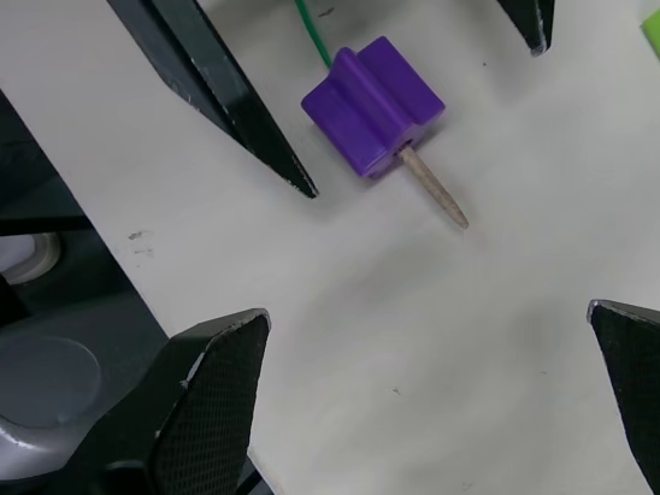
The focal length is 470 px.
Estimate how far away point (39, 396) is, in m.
0.26
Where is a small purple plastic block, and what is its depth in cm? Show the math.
Location: (373, 107)
Edge pixels: (334, 62), (405, 144)
Size in the image = √((405 − 334)² + (144 − 62)²) = 108 px
True size ≈ 3.0 cm
Depth = focal length × true size ÷ size in the image = 470 × 3.0 ÷ 108 = 13.1 cm
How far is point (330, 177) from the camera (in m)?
0.15
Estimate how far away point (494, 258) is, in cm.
15.3
